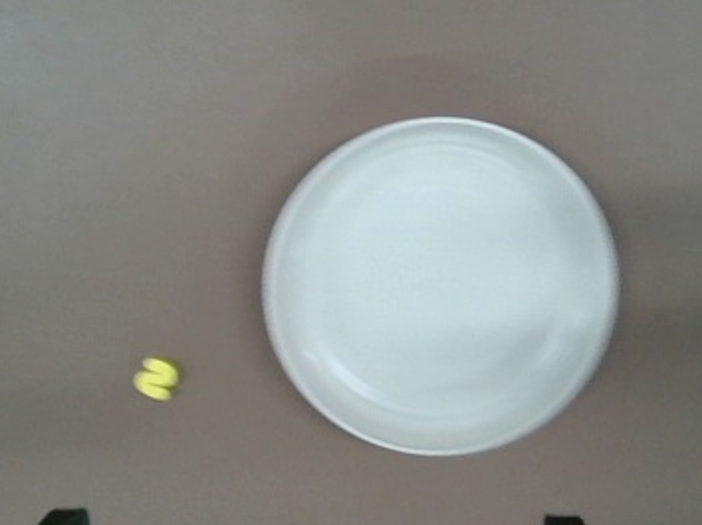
camera depth of the beige plate at <443, 286>: 457 millimetres
distance camera to point <685, 92>: 431 millimetres
depth at point <427, 22>: 429 millimetres
point <187, 98>–the beige plate at <443, 286> distance: 185 millimetres
